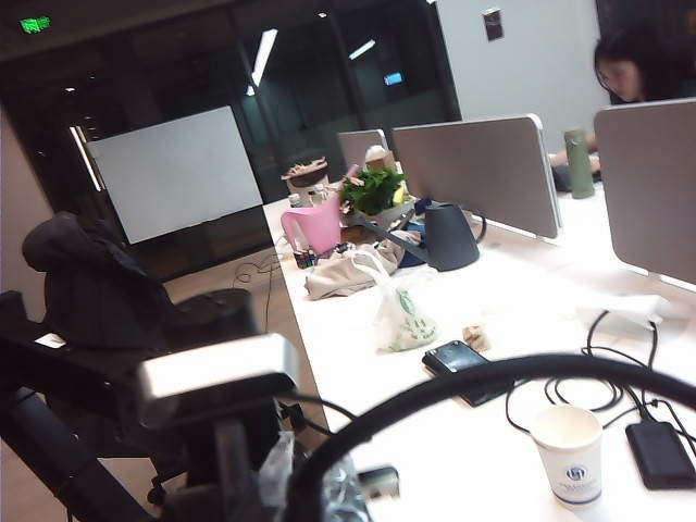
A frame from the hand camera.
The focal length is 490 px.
Before I pick it up, is the paper cup at (570,451) wider than 20 cm? Return JSON.

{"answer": false}

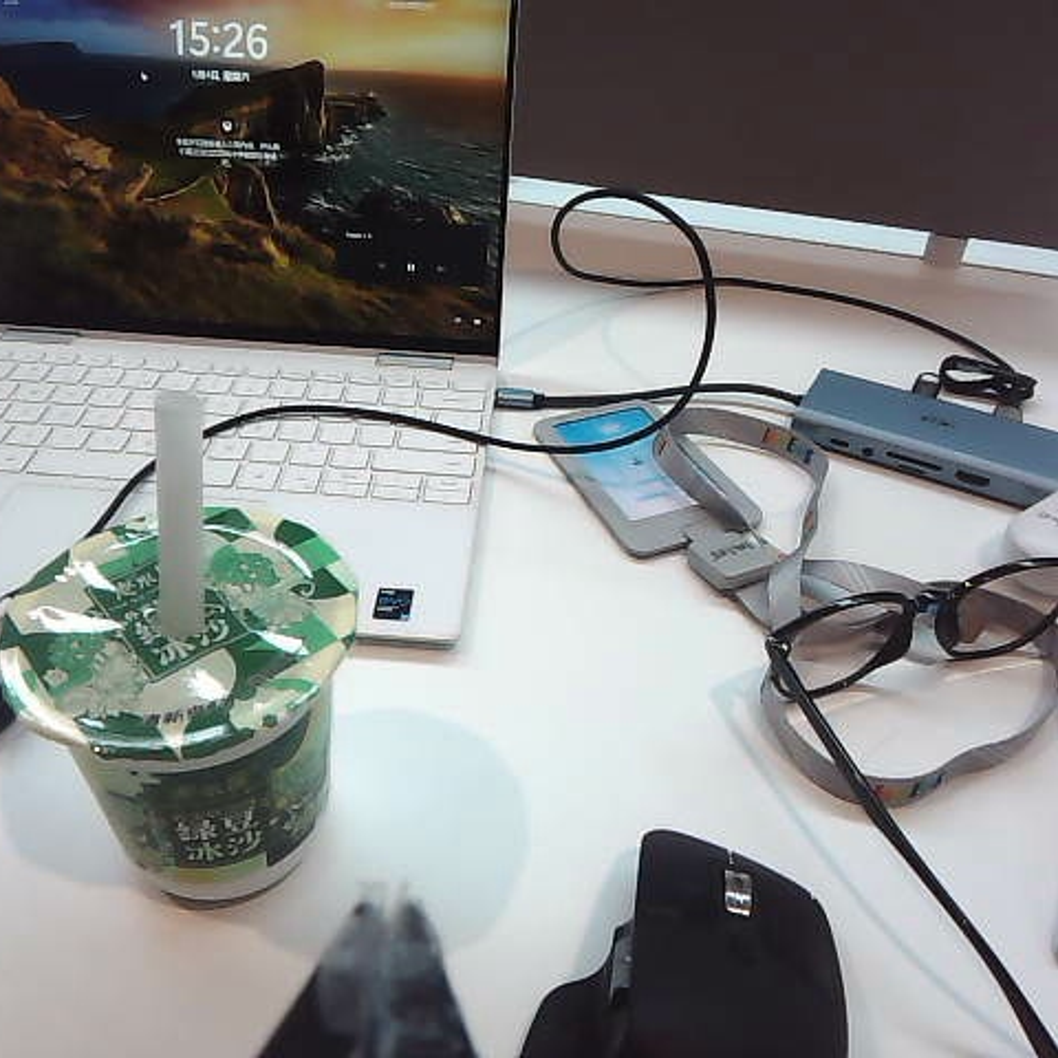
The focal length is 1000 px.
Before I pick it up, is the sealed drink cup at (188,706) wider than 4 cm? Return JSON.

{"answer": true}

